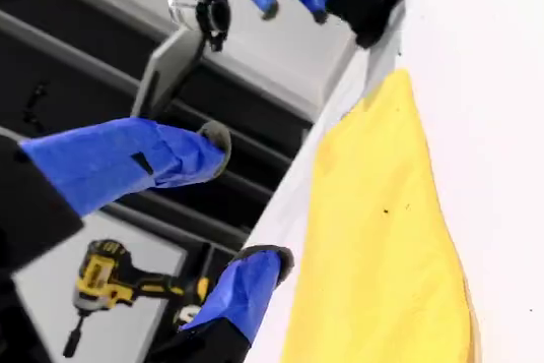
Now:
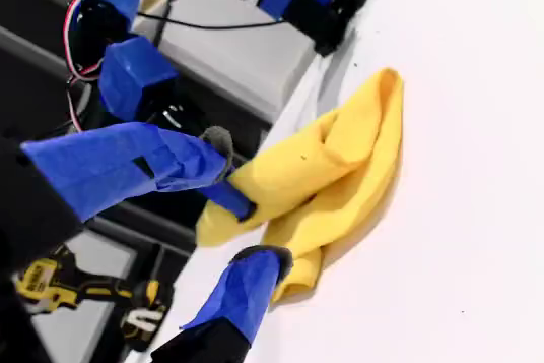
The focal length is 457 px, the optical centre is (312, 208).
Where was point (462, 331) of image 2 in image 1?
[527, 336]
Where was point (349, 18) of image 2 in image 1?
[392, 6]
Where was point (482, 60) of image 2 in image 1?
[540, 38]
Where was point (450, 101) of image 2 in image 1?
[504, 84]
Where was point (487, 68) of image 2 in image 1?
out of view
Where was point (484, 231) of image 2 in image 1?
out of view
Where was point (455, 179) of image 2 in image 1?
[513, 168]
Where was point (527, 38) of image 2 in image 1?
out of view
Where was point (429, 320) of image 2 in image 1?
[489, 323]
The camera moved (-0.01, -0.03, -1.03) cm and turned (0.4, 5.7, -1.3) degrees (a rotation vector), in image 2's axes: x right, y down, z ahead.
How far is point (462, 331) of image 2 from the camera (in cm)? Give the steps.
In image 1: (527, 336)
Lens distortion: small
Without the rotation = (527, 336) rotated by (-0.4, -5.7, 1.3) degrees = (471, 338)
Parallax in x = 471 − 462 = 9 px, too small to triangulate
Estimated depth ≈ 17.9 cm
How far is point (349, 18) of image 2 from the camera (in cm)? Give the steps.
In image 1: (392, 6)
Lens distortion: small
Without the rotation = (392, 6) rotated by (-0.4, -5.7, 1.3) degrees = (350, 14)
Parallax in y = 14 − 18 = -4 px, too small to triangulate
Estimated depth ≈ 61.8 cm
